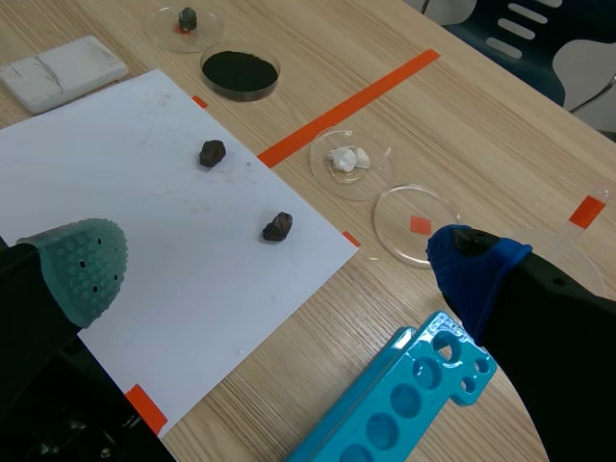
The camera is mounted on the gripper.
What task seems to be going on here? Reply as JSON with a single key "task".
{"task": "handling or sorting small samples among a paper sheet and clear dishes"}
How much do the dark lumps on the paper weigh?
The photo doesn't show their weight, so I can't tell.
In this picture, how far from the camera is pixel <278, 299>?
30.9 cm
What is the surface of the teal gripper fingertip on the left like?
It is covered in small raised bumps and has a few dark holes.
